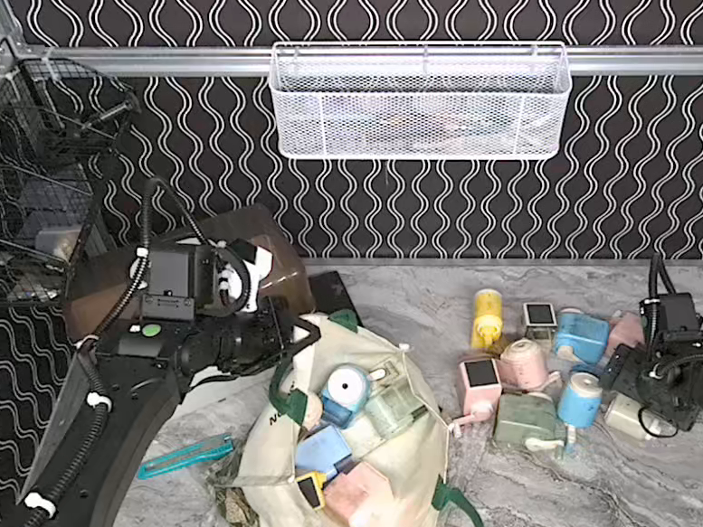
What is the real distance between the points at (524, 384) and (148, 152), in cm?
70.8
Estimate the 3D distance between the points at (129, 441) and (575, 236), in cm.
88.5
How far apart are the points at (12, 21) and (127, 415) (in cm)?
69.5
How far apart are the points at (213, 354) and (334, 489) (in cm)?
30.4
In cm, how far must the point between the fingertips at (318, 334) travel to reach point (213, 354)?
16.3
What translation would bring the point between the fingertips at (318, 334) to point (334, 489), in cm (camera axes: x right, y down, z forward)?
1.1, 20.8, 8.4
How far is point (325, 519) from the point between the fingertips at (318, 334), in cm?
25.9
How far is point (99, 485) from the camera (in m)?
0.48
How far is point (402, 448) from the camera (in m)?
0.99
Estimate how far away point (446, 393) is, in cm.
105.4
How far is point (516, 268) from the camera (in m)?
1.23
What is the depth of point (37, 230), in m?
0.85
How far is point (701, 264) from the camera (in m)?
1.24
